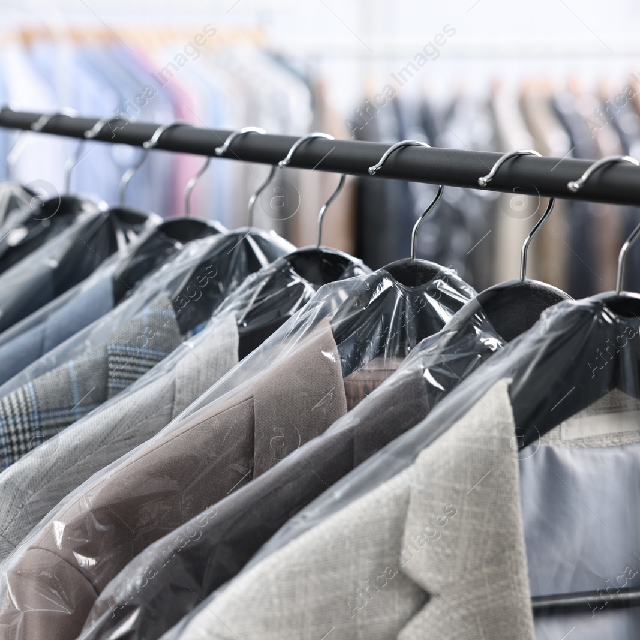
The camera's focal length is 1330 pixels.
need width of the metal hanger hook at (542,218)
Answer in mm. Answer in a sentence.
To fit around the metal hanger hook at (542,218), the fingers should spread 48 mm.

